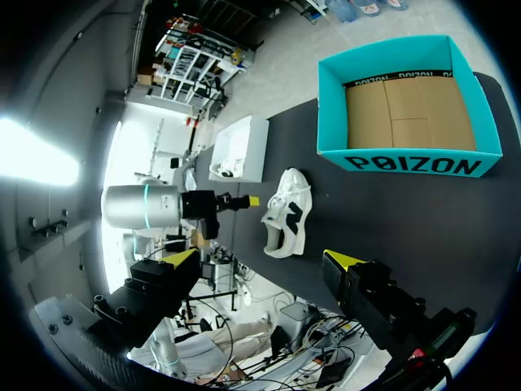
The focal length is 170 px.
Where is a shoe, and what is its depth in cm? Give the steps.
Position in the image: (290, 205)
Endpoints: (278, 257), (294, 169)
Apparent size = √((294 − 278)² + (257 − 169)²) = 89 px
Real size ≈ 27.6 cm
Distance = focal length × real size ÷ apparent size = 170 × 27.6 ÷ 89 = 52.7 cm
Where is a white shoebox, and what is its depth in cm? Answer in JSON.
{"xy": [236, 142], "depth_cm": 94.1}
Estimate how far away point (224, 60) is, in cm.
262.3
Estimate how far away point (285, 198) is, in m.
0.514
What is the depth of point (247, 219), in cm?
79.4
